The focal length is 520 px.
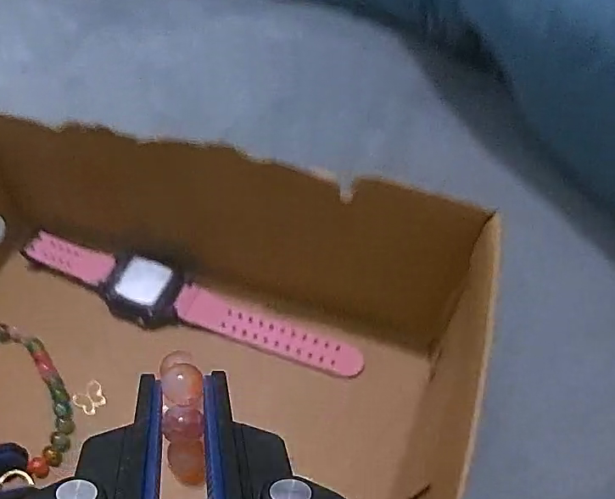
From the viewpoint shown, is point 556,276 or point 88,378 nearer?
point 88,378

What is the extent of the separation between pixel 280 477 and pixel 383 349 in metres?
0.209

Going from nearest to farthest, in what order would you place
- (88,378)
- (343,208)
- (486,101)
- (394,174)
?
(343,208) → (88,378) → (394,174) → (486,101)

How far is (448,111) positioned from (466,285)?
0.243m

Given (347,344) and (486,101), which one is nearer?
(347,344)

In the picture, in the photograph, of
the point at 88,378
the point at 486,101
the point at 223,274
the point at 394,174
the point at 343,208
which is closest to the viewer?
the point at 343,208

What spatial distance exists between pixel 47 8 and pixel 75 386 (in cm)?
51.7

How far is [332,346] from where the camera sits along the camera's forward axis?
282 millimetres

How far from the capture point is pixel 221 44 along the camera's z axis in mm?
484

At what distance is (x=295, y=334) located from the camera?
0.286 m

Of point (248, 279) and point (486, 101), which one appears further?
point (486, 101)

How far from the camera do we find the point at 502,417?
0.873ft

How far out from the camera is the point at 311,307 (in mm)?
299

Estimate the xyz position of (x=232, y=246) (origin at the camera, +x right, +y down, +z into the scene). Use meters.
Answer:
(-0.041, -0.001, 0.281)

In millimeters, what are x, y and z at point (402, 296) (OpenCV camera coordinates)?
(50, 24, 268)

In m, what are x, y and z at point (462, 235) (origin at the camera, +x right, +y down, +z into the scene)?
(0.069, -0.006, 0.223)

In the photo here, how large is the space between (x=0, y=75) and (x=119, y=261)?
32.1cm

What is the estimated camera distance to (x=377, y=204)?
0.227 metres

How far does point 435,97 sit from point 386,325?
0.242m

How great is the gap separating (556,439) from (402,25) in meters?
0.417

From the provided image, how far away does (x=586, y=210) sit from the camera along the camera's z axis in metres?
0.359

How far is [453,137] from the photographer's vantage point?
16.01 inches

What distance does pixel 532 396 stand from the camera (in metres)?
0.273
